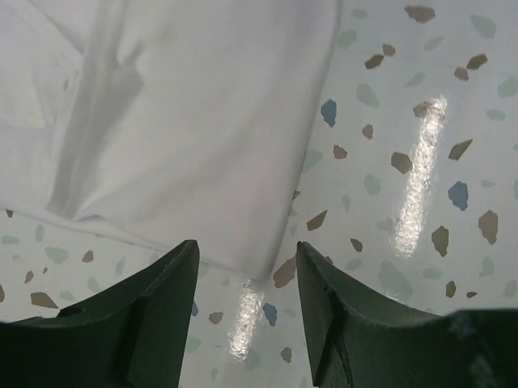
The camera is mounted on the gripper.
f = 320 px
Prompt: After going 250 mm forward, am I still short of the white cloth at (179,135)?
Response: No.

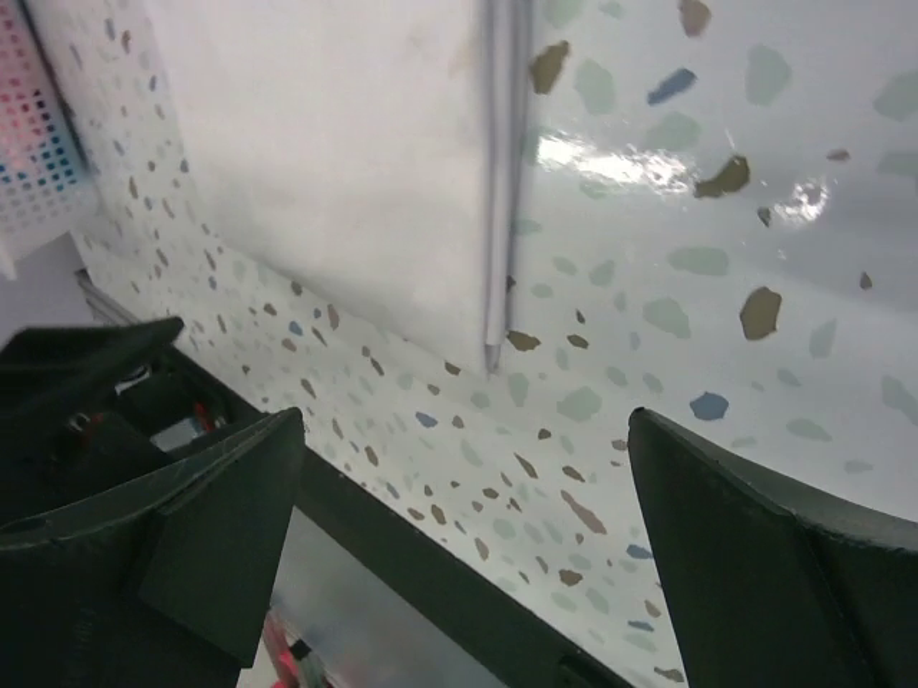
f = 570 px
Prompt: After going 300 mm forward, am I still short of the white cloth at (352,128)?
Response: No.

